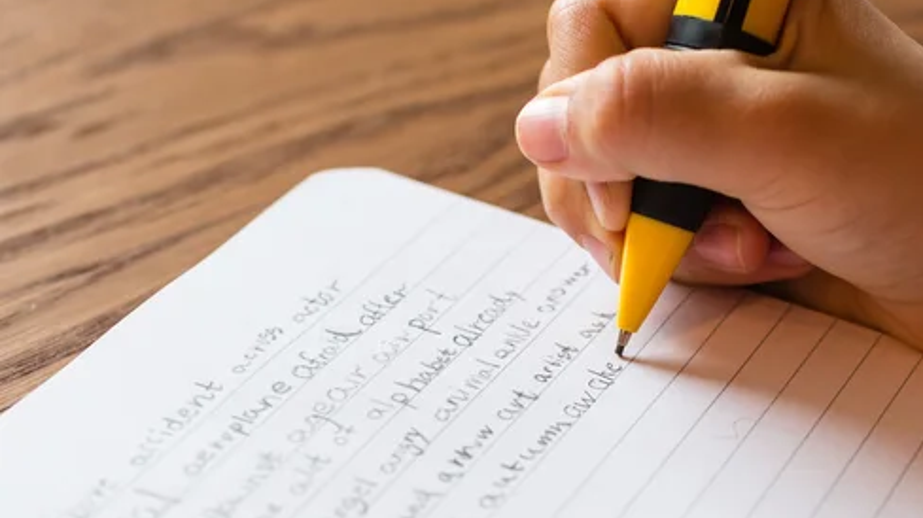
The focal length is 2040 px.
From the viewpoint of this photo, the black pen grip is 31 cm away.
